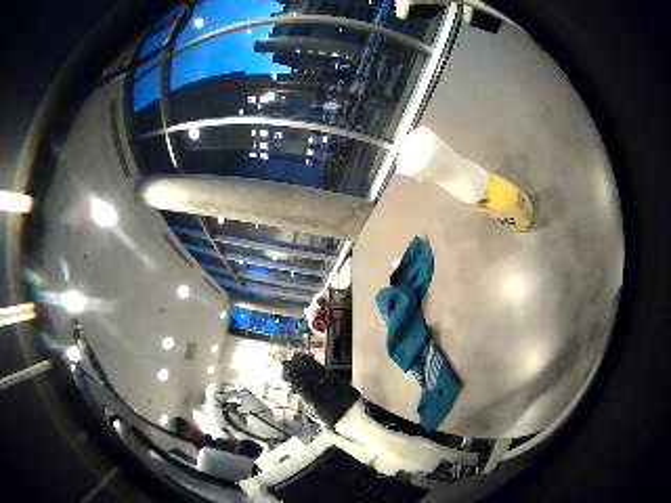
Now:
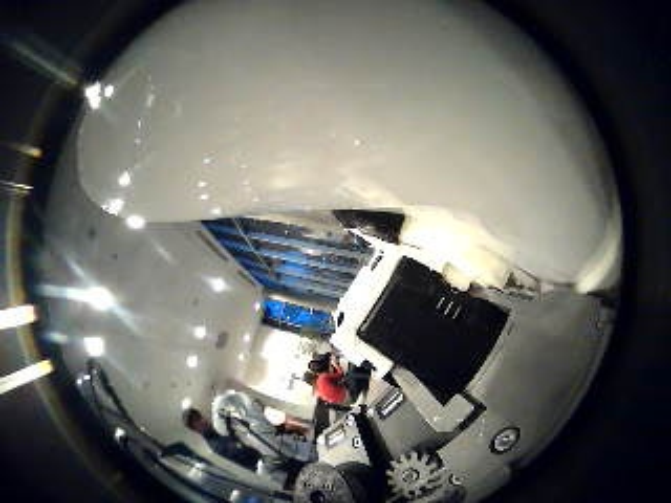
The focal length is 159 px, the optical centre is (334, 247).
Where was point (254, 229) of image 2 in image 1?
[221, 231]
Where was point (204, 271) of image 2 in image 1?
[170, 277]
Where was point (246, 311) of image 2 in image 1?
[212, 320]
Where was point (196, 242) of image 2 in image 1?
[162, 245]
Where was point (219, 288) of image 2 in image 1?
[184, 295]
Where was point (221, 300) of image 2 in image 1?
[187, 309]
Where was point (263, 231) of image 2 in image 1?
[230, 233]
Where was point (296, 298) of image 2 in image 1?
[263, 306]
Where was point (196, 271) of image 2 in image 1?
[162, 276]
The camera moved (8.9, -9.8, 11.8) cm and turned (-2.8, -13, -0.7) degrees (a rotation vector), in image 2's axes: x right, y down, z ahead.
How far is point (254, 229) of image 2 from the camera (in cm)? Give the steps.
Same point in image 1: (221, 231)
Lens distortion: too large to triangulate
Depth ~ 356.4 cm
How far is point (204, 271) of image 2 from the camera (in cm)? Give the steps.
Same point in image 1: (170, 277)
Lens distortion: too large to triangulate
Depth ~ 321.4 cm
